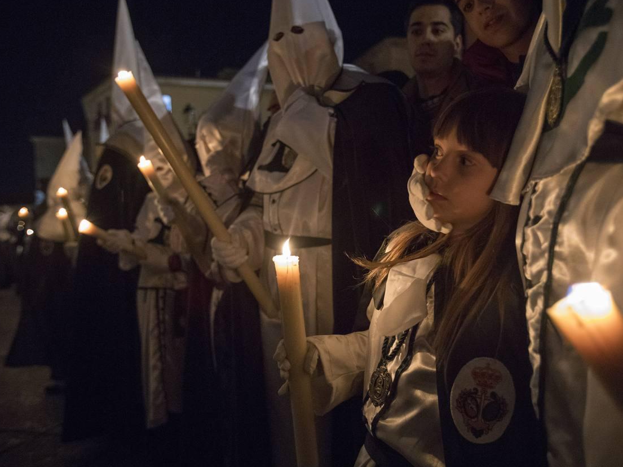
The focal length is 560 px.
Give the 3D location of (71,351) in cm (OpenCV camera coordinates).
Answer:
(-173, 85, 411)

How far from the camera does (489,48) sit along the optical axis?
197 centimetres

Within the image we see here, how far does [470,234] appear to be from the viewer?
128 centimetres

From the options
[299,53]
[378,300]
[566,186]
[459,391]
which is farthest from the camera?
[299,53]

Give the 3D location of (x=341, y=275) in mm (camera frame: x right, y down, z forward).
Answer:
(114, 161, 2119)

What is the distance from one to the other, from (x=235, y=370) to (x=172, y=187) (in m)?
1.50

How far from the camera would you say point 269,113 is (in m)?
3.37

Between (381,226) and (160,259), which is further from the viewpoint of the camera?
(160,259)

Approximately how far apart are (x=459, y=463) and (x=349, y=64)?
206 cm

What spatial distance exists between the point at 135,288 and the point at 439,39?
2.70 m

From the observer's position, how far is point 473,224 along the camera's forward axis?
1.29 meters

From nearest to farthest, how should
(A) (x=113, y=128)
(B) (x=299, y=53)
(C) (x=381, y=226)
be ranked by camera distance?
1. (C) (x=381, y=226)
2. (B) (x=299, y=53)
3. (A) (x=113, y=128)

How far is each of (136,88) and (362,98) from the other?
1.04 metres

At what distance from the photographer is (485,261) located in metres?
1.19

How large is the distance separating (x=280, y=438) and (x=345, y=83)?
1.62 metres

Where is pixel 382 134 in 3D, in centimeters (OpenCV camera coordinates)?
(28, -39, 217)

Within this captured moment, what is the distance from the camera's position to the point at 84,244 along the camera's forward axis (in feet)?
13.7

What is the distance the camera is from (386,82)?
233 cm

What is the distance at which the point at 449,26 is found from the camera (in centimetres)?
246

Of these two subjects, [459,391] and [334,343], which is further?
[334,343]

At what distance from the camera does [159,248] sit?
3.68m

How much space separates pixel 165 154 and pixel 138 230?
2.30m

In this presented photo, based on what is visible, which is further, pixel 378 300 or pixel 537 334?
pixel 378 300
